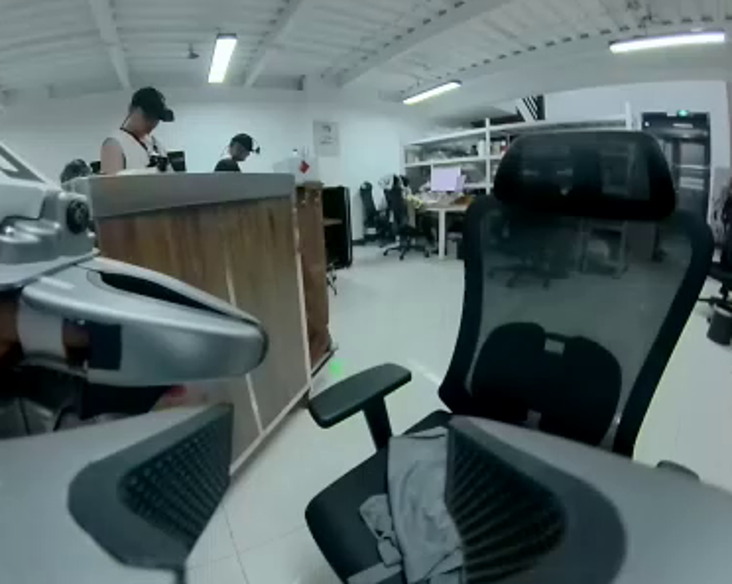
Check if the point at column 205, row 461 is closer to camera than the point at column 95, row 439. No.
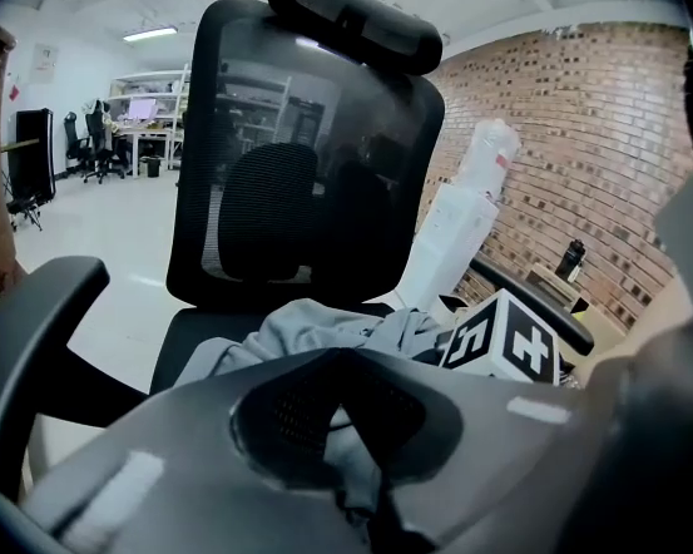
Check if the point at column 372, row 362 is closer to camera than the point at column 494, row 270. Yes.
